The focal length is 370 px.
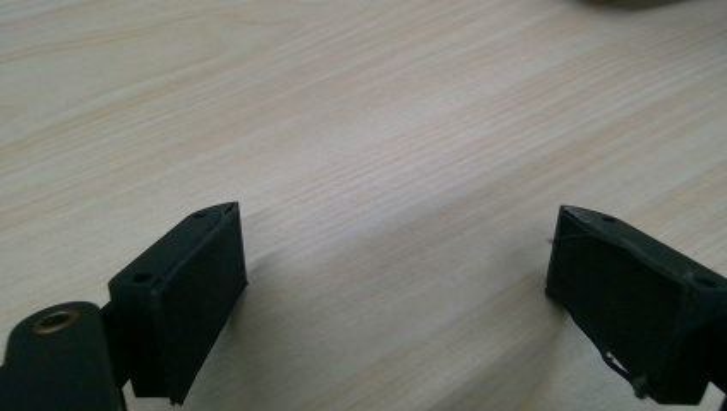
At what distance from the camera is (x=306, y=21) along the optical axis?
0.155 meters

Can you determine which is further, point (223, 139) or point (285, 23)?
point (285, 23)

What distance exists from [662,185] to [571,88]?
46 mm

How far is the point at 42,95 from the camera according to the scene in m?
0.137

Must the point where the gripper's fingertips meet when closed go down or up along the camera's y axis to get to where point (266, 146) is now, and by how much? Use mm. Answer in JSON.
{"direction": "up", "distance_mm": 28}

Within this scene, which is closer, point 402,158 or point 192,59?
point 402,158

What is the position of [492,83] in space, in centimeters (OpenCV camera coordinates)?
(4.8, -4.6, 13.9)

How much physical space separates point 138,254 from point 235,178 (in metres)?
0.036

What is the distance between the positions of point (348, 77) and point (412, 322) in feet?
0.300

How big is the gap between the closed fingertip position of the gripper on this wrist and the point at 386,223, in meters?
0.003

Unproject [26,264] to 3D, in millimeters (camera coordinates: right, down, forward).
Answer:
(-98, 17, 108)

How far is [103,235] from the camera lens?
11.2 centimetres

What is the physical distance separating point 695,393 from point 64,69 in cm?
20.8

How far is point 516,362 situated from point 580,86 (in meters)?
0.104

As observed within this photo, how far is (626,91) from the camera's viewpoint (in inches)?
5.40

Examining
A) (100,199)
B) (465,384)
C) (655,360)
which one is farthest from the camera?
(100,199)

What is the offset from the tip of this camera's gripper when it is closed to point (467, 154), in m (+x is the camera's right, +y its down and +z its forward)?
(0.025, -0.024, 0.011)

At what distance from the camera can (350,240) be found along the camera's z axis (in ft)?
0.361

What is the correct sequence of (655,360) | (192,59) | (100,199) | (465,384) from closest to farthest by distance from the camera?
(655,360), (465,384), (100,199), (192,59)

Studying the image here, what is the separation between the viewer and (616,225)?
78 mm

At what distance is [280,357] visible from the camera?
0.096 metres

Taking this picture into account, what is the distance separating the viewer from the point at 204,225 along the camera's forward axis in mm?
78

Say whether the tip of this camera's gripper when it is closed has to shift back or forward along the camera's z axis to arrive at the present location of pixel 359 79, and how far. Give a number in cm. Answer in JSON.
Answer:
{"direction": "forward", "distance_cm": 2.6}

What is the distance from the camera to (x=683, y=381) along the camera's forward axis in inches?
2.47

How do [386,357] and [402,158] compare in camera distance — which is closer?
[386,357]

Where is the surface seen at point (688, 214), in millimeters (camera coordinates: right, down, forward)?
(100, 3, 114)

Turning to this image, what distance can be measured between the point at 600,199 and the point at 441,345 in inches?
2.73
